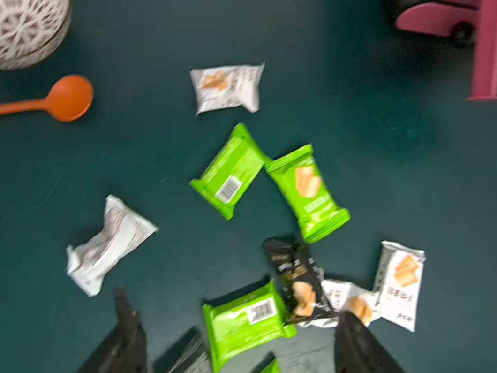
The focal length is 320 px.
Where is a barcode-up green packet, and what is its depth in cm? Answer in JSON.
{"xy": [236, 166], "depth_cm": 32.2}
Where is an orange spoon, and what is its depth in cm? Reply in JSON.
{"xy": [70, 97], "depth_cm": 30.0}
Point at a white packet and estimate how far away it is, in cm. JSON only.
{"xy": [130, 228], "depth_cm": 27.7}
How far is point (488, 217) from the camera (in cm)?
39.1
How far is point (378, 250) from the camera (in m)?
0.350
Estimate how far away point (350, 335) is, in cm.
8.4
